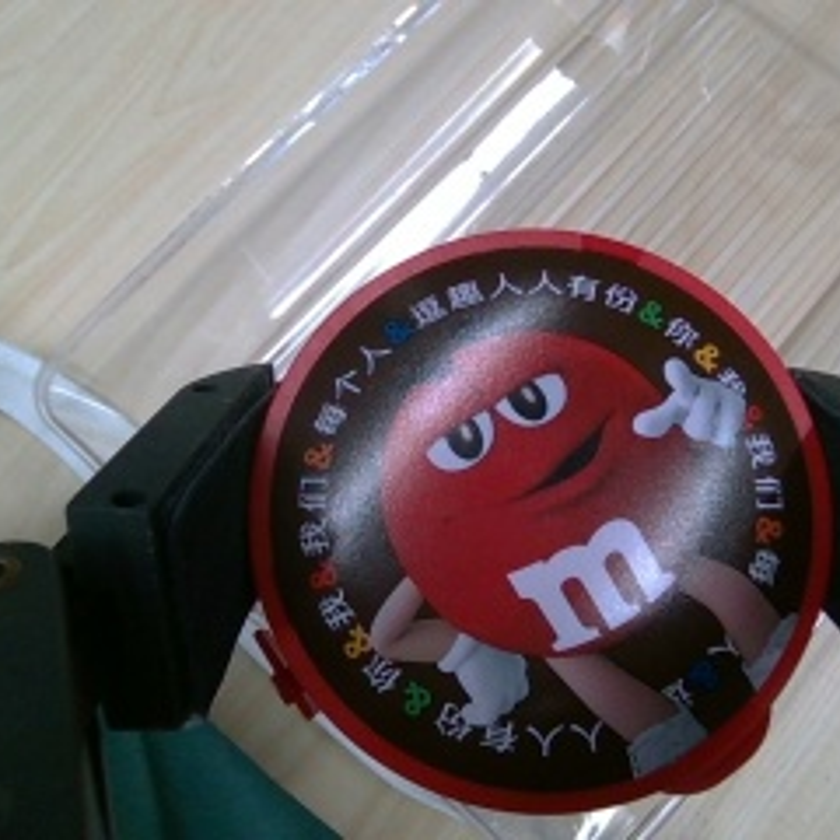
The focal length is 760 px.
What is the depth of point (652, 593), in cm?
7.9
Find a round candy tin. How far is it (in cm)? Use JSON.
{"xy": [544, 488], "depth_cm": 8.1}
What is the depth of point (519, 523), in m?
0.080
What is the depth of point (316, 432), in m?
0.083
